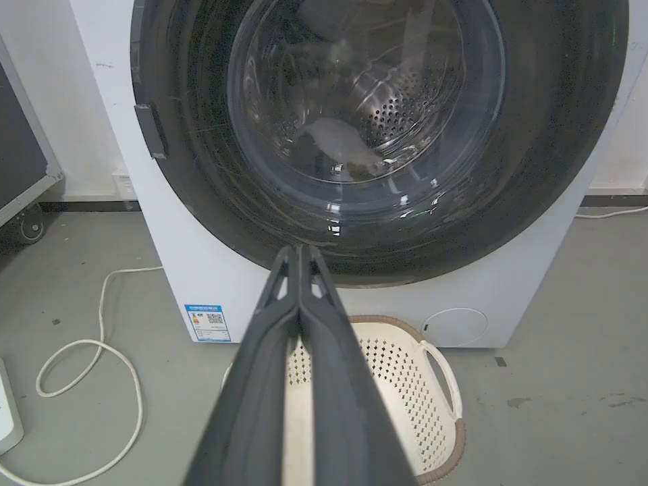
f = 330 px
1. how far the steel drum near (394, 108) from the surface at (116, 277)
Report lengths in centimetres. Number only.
83.6
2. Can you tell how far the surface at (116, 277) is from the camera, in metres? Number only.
0.863
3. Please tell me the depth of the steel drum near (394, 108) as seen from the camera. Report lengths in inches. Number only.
16.6
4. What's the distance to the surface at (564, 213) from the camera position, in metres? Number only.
0.457
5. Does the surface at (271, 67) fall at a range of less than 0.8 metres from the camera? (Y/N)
Y
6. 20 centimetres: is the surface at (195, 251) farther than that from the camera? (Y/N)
Y
